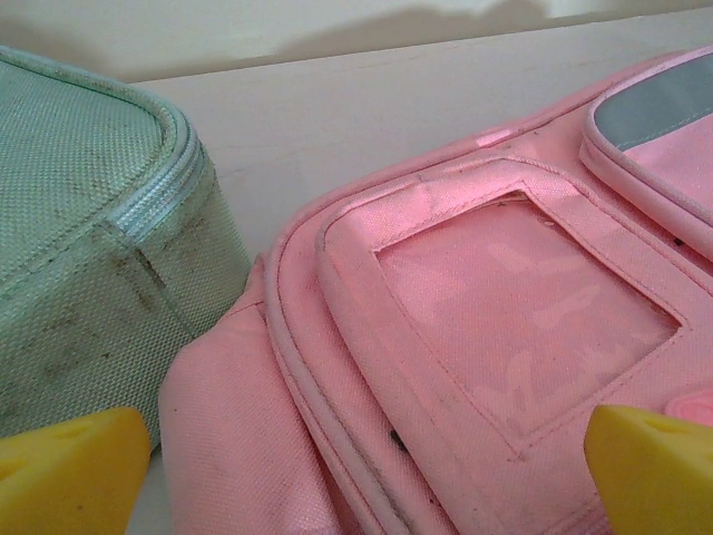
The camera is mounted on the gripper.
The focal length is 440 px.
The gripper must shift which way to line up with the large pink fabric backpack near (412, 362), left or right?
Right.
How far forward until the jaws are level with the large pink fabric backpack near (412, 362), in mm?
33 millimetres.
